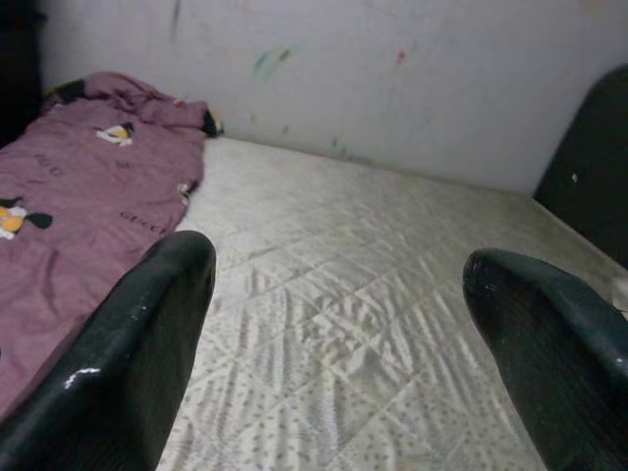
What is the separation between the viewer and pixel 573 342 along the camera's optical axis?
6.5 centimetres

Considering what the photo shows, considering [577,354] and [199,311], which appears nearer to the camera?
[577,354]

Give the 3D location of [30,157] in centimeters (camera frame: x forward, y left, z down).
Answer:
(87.7, 62.7, -17.6)

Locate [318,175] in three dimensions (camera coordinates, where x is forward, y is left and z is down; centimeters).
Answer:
(127.2, -0.8, -19.7)

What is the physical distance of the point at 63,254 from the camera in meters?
0.647

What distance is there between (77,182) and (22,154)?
161 mm

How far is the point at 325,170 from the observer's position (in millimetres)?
1321

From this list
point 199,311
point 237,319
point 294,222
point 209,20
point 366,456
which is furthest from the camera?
point 209,20

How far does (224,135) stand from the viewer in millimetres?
1384

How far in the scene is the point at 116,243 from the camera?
0.708m

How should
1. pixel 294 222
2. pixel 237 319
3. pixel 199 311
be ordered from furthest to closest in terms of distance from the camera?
pixel 294 222 → pixel 237 319 → pixel 199 311

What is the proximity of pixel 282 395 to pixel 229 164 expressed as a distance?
0.791m

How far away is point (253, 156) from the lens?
1.272 meters

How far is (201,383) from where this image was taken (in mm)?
530

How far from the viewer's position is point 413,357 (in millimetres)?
660

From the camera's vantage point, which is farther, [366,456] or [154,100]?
[154,100]

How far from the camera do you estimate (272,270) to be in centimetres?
77.9

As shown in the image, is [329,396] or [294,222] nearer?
[329,396]

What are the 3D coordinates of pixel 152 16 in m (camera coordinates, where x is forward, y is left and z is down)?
(1.200, 0.492, -0.668)

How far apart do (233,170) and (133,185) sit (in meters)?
0.314

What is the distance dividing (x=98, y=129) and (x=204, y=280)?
114.6 cm

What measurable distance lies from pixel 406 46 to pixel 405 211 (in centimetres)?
56.9

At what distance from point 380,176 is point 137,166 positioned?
79.1cm
